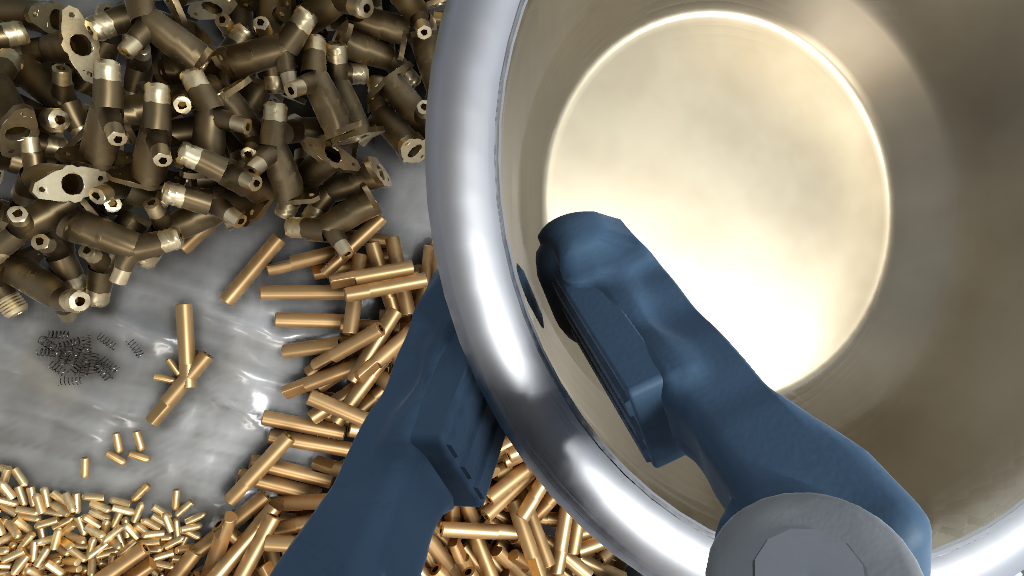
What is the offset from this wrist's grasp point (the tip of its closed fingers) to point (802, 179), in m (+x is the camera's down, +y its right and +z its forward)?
(-0.023, 0.064, 0.039)

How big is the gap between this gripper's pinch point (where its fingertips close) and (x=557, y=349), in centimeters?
1.4

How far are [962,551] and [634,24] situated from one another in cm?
11.9

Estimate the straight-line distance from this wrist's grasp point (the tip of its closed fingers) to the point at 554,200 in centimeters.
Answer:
2.9

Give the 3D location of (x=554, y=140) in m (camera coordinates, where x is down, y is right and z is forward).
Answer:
(-0.031, 0.009, 0.146)

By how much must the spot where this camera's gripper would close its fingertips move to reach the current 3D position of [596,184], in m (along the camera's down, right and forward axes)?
(-0.020, 0.013, 0.026)

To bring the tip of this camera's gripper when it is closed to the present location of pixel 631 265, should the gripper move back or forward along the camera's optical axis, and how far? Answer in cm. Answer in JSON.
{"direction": "back", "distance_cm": 2.0}

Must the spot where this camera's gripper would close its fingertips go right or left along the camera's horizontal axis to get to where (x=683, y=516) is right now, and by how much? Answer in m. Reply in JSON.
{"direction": "right", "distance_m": 0.021}

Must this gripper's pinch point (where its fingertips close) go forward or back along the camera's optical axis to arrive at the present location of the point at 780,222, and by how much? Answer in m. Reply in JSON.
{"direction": "forward", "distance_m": 0.037}

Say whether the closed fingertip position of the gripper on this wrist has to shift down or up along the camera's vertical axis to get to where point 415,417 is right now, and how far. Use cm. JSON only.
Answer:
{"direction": "down", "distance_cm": 2.0}

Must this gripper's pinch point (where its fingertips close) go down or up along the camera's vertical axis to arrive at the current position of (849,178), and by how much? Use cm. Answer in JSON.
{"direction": "up", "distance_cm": 2.4}

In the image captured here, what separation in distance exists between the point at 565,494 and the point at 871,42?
5.10 inches

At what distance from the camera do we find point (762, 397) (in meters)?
0.078

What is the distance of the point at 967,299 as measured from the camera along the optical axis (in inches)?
6.08

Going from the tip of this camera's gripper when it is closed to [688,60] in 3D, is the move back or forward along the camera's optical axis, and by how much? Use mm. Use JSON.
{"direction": "forward", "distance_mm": 32}

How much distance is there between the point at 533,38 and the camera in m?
0.117

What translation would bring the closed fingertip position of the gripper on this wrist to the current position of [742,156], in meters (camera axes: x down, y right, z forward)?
(-0.028, 0.048, 0.035)

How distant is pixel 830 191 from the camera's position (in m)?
0.164

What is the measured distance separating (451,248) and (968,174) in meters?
0.131

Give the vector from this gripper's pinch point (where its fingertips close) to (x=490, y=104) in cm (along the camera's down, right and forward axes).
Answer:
(-2.4, -0.8, -2.6)
